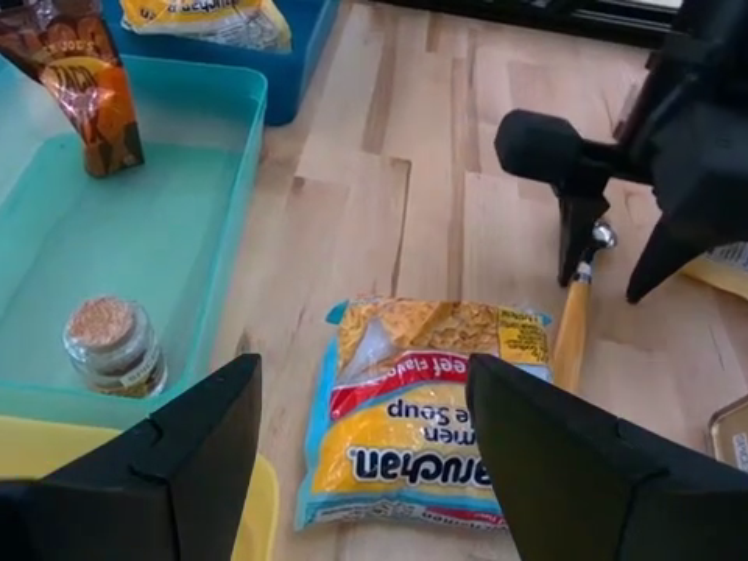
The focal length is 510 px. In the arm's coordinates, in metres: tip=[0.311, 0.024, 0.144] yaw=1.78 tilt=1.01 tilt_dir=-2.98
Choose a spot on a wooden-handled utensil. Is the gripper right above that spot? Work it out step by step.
Wooden-handled utensil: at (569, 348)
Going straight down, the gripper lands at: (322, 523)
Gap right in the image: about 0.153 m
Gap up in the image: about 0.106 m
Image right, in the arm's axes = (cos(yaw), sin(yaw)) = (cos(1.78), sin(1.78)) = (-0.208, 0.978)
Image up, in the arm's axes = (-sin(yaw), cos(yaw)) = (-0.978, -0.208)
Move = gap right * image right + gap up * image up = 0.153 * (-0.208, 0.978) + 0.106 * (-0.978, -0.208) = (-0.135, 0.128) m
Goal = tip + move = (0.311, 0.024) + (-0.135, 0.128) = (0.176, 0.152) m
Distance to move = sqrt((-0.135)^2 + 0.128^2) = 0.186 m
Lined up (within 0.02 m)? 0.186 >= 0.02, so no
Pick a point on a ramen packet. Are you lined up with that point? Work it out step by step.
Ramen packet: at (391, 457)
Going straight down, the gripper lands at: (322, 523)
Gap right in the image: about 0.028 m
Gap up in the image: about 0.022 m
Image right, in the arm's axes = (cos(yaw), sin(yaw)) = (cos(1.78), sin(1.78)) = (-0.208, 0.978)
Image up, in the arm's axes = (-sin(yaw), cos(yaw)) = (-0.978, -0.208)
Move = gap right * image right + gap up * image up = 0.028 * (-0.208, 0.978) + 0.022 * (-0.978, -0.208) = (-0.027, 0.023) m
Goal = tip + move = (0.311, 0.024) + (-0.027, 0.023) = (0.284, 0.047) m
Distance to move = sqrt((-0.027)^2 + 0.023^2) = 0.035 m
Lined up (within 0.02 m)? 0.035 >= 0.02, so no
